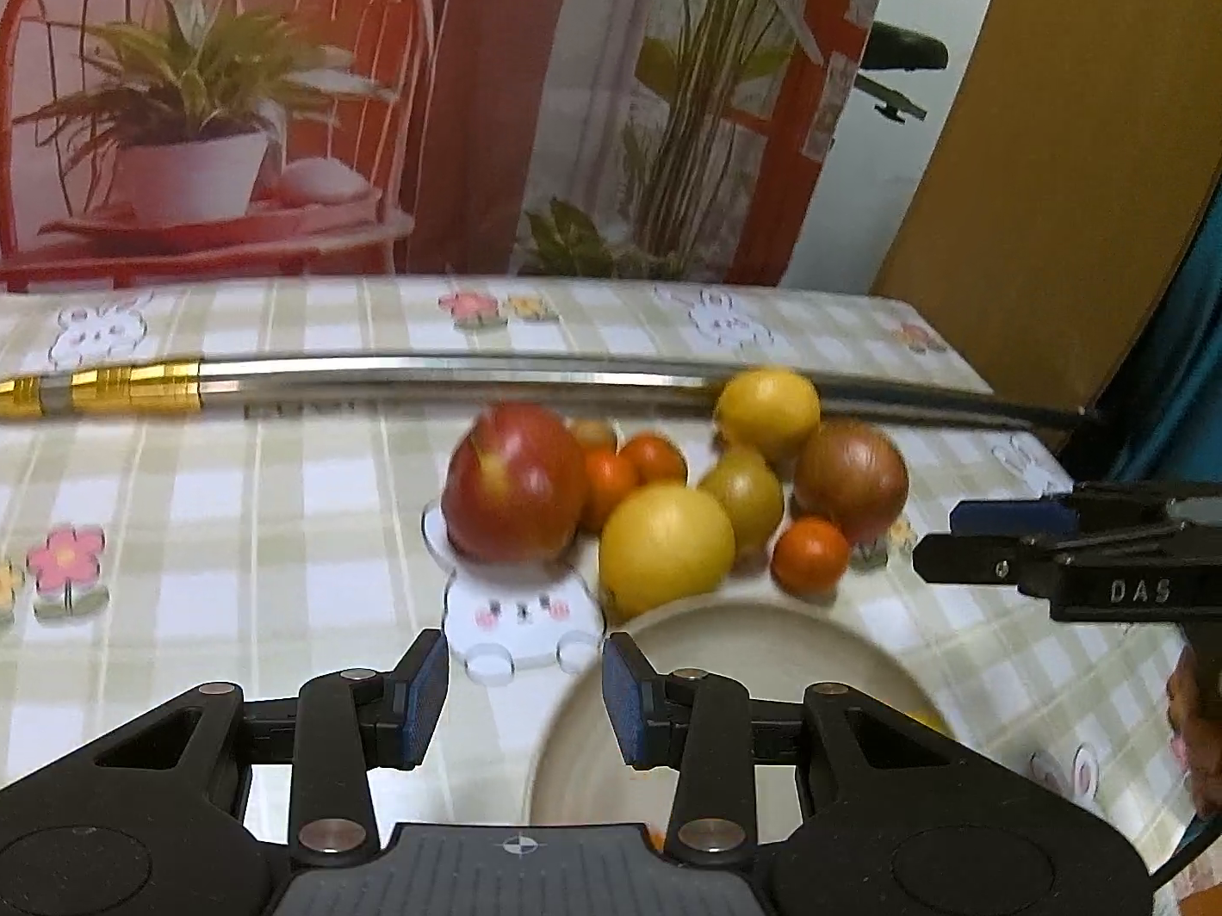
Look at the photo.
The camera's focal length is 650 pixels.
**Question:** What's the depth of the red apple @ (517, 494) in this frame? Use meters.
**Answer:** I'd estimate 0.251 meters.

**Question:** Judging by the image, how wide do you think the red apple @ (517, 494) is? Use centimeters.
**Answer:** Something like 6.0 centimeters.

